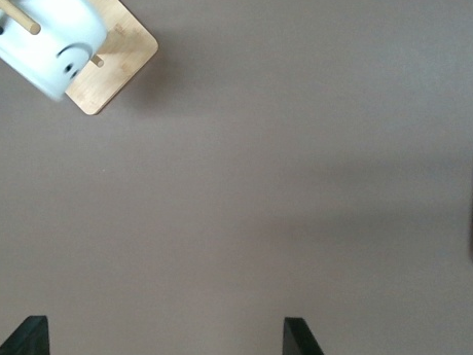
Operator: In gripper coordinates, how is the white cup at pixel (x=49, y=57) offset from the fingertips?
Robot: 11.5 centimetres left, 16.0 centimetres up, 20.0 centimetres forward
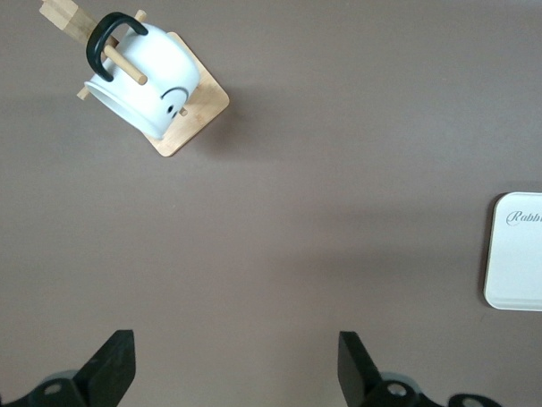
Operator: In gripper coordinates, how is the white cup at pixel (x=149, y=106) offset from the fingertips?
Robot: 9.9 centimetres left, 15.7 centimetres up, 19.6 centimetres forward
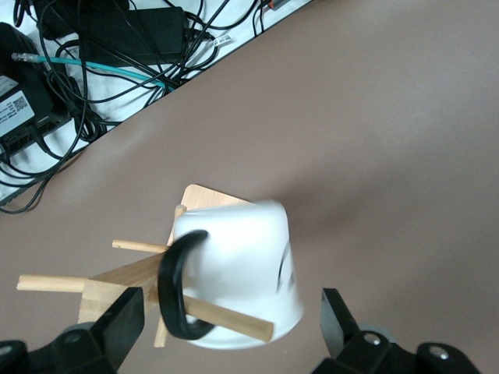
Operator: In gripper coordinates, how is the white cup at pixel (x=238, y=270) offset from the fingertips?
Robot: 0.1 centimetres right, 0.5 centimetres up, 3.9 centimetres forward
